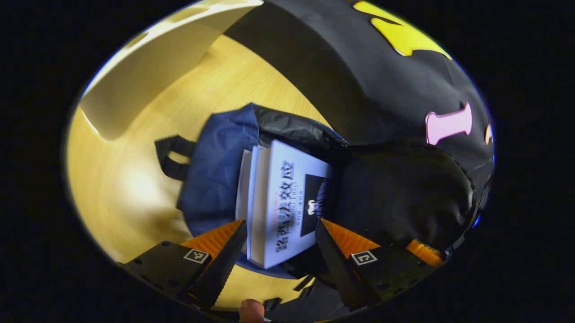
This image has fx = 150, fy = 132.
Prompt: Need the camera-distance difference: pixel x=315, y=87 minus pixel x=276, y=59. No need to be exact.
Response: Around 7 cm deeper.

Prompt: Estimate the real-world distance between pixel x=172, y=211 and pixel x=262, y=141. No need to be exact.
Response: Just about 22 cm.

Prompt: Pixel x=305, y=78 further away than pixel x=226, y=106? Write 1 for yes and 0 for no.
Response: 1

